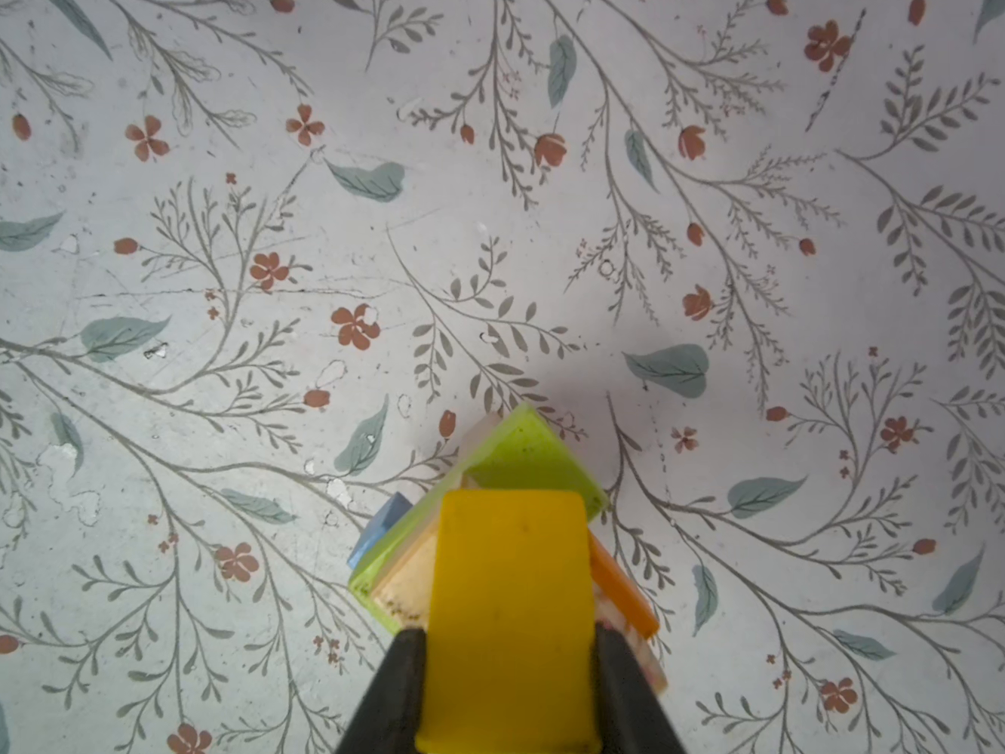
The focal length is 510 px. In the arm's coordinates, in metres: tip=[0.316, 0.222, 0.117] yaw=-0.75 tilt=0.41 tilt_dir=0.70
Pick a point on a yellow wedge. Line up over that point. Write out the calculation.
Yellow wedge: pixel (508, 620)
Spot straight below the gripper: (505, 660)
Error right in the image: about 0.000 m
Error up in the image: about 0.010 m
Image right, in the arm's axes = (cos(yaw), sin(yaw)) = (cos(-0.75), sin(-0.75)) = (0.732, -0.682)
Image up, in the arm's axes = (-sin(yaw), cos(yaw)) = (0.682, 0.732)
Move = error right * image right + error up * image up = 0.000 * (0.732, -0.682) + 0.010 * (0.682, 0.732) = (0.007, 0.007) m
New position = tip + move = (0.316, 0.222) + (0.007, 0.007) = (0.323, 0.229) m
Distance to move = sqrt(0.007^2 + 0.007^2) = 0.010 m
Lined up to begin with (within 0.02 m)? 0.010 < 0.02, so yes
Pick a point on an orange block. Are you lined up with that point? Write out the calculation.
Orange block: pixel (625, 589)
Spot straight below the gripper: (505, 660)
Error right in the image: about 0.031 m
Error up in the image: about -0.003 m
Image right, in the arm's axes = (cos(yaw), sin(yaw)) = (cos(-0.75), sin(-0.75)) = (0.732, -0.682)
Image up, in the arm's axes = (-sin(yaw), cos(yaw)) = (0.682, 0.732)
Move = error right * image right + error up * image up = 0.031 * (0.732, -0.682) + (-0.003) * (0.682, 0.732) = (0.021, -0.023) m
New position = tip + move = (0.316, 0.222) + (0.021, -0.023) = (0.337, 0.199) m
Distance to move = sqrt(0.021^2 + (-0.023)^2) = 0.031 m
Lined up (within 0.02 m)? 0.031 >= 0.02, so no
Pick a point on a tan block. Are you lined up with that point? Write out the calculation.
Tan block: pixel (408, 582)
Spot straight below the gripper: (505, 660)
Error right in the image: about -0.020 m
Error up in the image: about 0.007 m
Image right, in the arm's axes = (cos(yaw), sin(yaw)) = (cos(-0.75), sin(-0.75)) = (0.732, -0.682)
Image up, in the arm's axes = (-sin(yaw), cos(yaw)) = (0.682, 0.732)
Move = error right * image right + error up * image up = -0.020 * (0.732, -0.682) + 0.007 * (0.682, 0.732) = (-0.010, 0.019) m
New position = tip + move = (0.316, 0.222) + (-0.010, 0.019) = (0.306, 0.241) m
Distance to move = sqrt((-0.010)^2 + 0.019^2) = 0.021 m
Lined up (within 0.02 m)? 0.021 >= 0.02, so no
